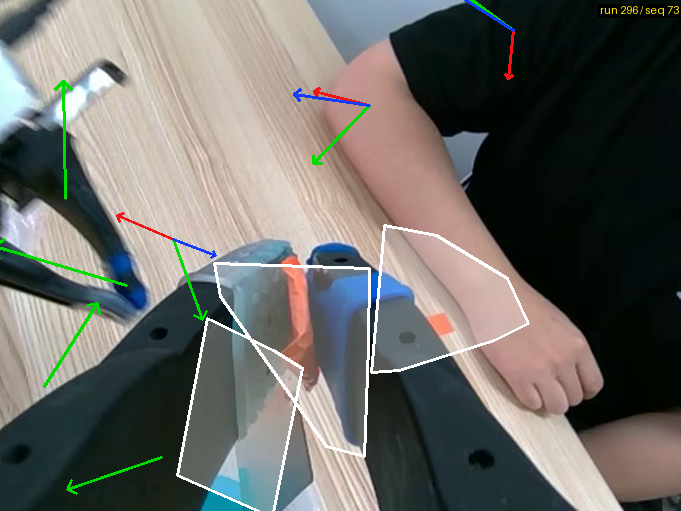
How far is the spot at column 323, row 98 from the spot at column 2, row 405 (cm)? That's roughly 42.9 centimeters.
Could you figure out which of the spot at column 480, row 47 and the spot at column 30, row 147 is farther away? The spot at column 480, row 47 lies farther out.
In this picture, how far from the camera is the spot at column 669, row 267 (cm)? I'd estimate 53.1 centimeters.
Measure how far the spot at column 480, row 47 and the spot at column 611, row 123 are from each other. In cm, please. 13.8 centimeters or so.
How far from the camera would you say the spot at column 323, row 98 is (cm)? About 65.8 centimeters.
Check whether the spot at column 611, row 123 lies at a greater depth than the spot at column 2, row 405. Yes.
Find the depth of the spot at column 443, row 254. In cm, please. Estimated at 54.5 centimeters.
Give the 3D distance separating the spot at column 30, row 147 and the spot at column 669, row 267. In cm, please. It's about 50.6 centimeters.
